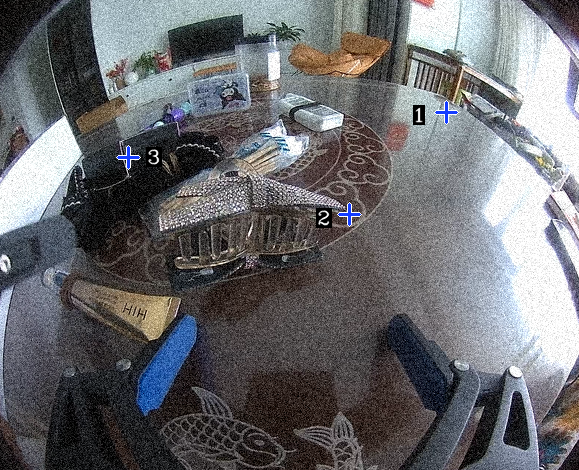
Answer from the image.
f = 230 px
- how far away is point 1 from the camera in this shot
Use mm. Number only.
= 387
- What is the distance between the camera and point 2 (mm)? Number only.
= 163
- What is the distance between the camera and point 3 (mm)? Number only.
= 141
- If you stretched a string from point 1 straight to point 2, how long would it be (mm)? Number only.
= 487
